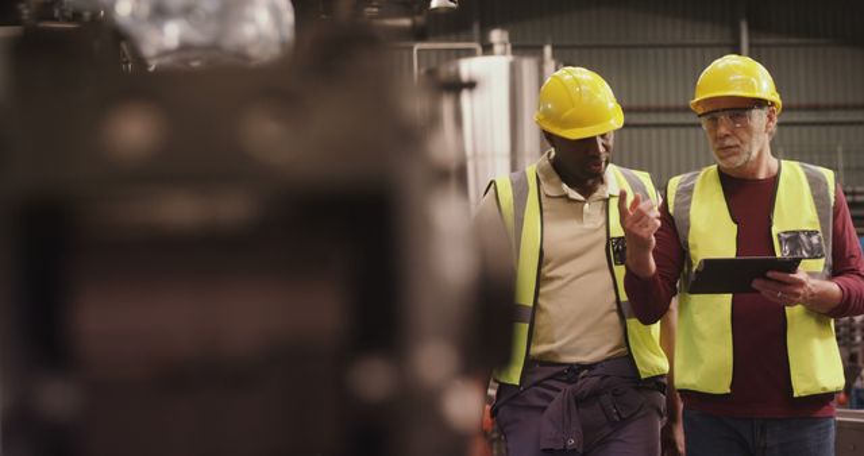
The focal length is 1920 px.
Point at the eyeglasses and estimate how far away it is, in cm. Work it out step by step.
Location: (728, 115)
Opposite edges: (699, 120), (764, 107)
Size in pixels = sqrt((764 - 699)^2 + (120 - 107)^2) = 66 px
Physical size: about 15.7 cm
Distance = focal length * physical size / size in pixels = 1920 * 15.7 / 66 = 456.7 cm
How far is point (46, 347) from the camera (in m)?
2.080
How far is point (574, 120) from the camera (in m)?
4.578
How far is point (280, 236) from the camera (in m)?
2.070
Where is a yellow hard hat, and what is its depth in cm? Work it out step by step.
Location: (735, 81)
Opposite edges: (697, 81), (772, 81)
Size in pixels = 772 - 697 = 75 px
Physical size: about 18.2 cm
Distance = focal length * physical size / size in pixels = 1920 * 18.2 / 75 = 465.9 cm
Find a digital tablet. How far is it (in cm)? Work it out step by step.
Location: (737, 273)
Opposite edges: (690, 282), (801, 259)
Size in pixels = sqrt((801 - 690)^2 + (282 - 259)^2) = 113 px
Physical size: about 24.9 cm
Distance = focal length * physical size / size in pixels = 1920 * 24.9 / 113 = 423.1 cm
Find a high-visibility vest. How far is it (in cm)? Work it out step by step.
Location: (721, 242)
Opposite edges: (729, 390), (783, 161)
Size in pixels = sqrt((783 - 729)^2 + (390 - 161)^2) = 235 px
Physical size: about 55.2 cm
Distance = focal length * physical size / size in pixels = 1920 * 55.2 / 235 = 451.0 cm
